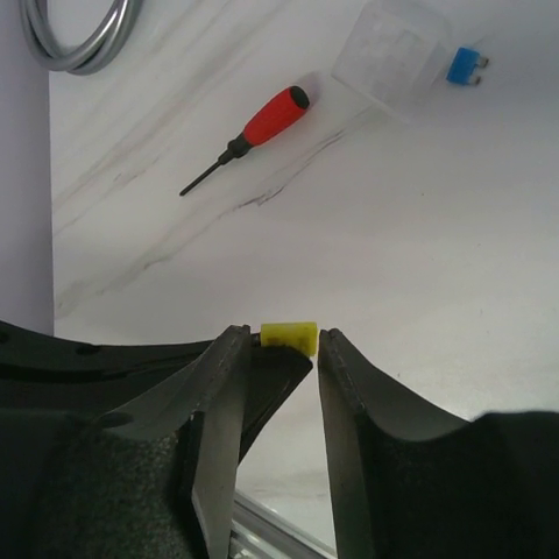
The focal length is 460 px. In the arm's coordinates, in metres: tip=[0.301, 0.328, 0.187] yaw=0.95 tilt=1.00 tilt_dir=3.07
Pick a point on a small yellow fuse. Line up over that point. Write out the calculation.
Small yellow fuse: at (295, 334)
Where the gripper would land: (290, 333)
Gap right in the image ≈ 0.001 m
Gap up in the image ≈ 0.000 m
Image right, in the arm's axes = (cos(yaw), sin(yaw)) = (cos(0.95), sin(0.95)) = (0.582, 0.813)
Image up, in the arm's axes = (-sin(yaw), cos(yaw)) = (-0.813, 0.582)
Move = gap right × image right + gap up × image up = 0.001 × (0.582, 0.813) + 0.000 × (-0.813, 0.582) = (0.001, 0.001) m
Target = tip + move = (0.301, 0.328) + (0.001, 0.001) = (0.302, 0.329) m
Distance to move = √(0.001² + 0.001²) = 0.001 m
Lined up before moving (within 0.02 m)? 0.001 < 0.02, so yes
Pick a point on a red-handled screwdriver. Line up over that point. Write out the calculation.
Red-handled screwdriver: at (287, 107)
Where the gripper would land: (290, 333)
Gap right in the image ≈ -0.118 m
Gap up in the image ≈ 0.129 m
Image right, in the arm's axes = (cos(yaw), sin(yaw)) = (cos(0.95), sin(0.95)) = (0.582, 0.813)
Image up, in the arm's axes = (-sin(yaw), cos(yaw)) = (-0.813, 0.582)
Move = gap right × image right + gap up × image up = -0.118 × (0.582, 0.813) + 0.129 × (-0.813, 0.582) = (-0.174, -0.021) m
Target = tip + move = (0.301, 0.328) + (-0.174, -0.021) = (0.127, 0.307) m
Distance to move = √((-0.174)² + (-0.021)²) = 0.175 m
Lined up before moving (within 0.02 m)? 0.175 ≥ 0.02, so no
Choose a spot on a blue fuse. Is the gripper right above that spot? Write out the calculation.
Blue fuse: at (460, 75)
Where the gripper would land: (290, 333)
Gap right in the image ≈ -0.001 m
Gap up in the image ≈ 0.130 m
Image right, in the arm's axes = (cos(yaw), sin(yaw)) = (cos(0.95), sin(0.95)) = (0.582, 0.813)
Image up, in the arm's axes = (-sin(yaw), cos(yaw)) = (-0.813, 0.582)
Move = gap right × image right + gap up × image up = -0.001 × (0.582, 0.813) + 0.130 × (-0.813, 0.582) = (-0.106, 0.075) m
Target = tip + move = (0.301, 0.328) + (-0.106, 0.075) = (0.195, 0.403) m
Distance to move = √((-0.106)² + 0.075²) = 0.130 m
Lined up (within 0.02 m)? 0.130 ≥ 0.02, so no
